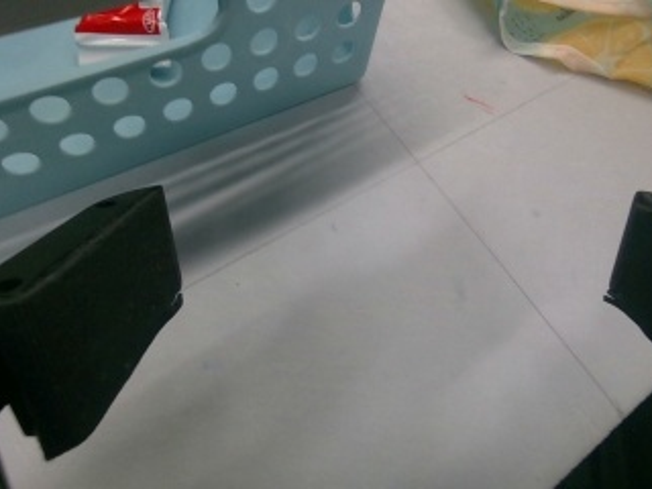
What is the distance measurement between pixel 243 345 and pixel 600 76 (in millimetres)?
193

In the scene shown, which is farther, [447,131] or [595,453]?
[447,131]

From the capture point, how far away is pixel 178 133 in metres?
0.151

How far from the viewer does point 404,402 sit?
13.0 cm

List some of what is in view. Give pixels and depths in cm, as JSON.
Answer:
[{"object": "basket", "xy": [137, 100], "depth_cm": 13.0}]

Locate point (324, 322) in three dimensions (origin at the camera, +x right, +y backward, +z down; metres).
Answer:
(0.000, -0.139, 0.024)

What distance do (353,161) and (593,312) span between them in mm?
100

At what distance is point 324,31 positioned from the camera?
14.1 centimetres

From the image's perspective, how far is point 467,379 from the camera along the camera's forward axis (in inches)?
5.23

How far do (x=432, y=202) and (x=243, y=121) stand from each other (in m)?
0.075

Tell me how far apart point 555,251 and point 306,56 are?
0.362 feet

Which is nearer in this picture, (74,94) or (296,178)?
(74,94)

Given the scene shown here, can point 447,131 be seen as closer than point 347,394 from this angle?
No

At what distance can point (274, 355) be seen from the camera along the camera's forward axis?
134 millimetres

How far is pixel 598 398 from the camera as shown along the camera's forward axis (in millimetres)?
132

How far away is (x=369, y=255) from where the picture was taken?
0.488 ft

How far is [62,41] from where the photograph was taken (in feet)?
0.579

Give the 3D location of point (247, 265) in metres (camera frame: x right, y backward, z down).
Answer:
(-0.025, -0.145, 0.007)
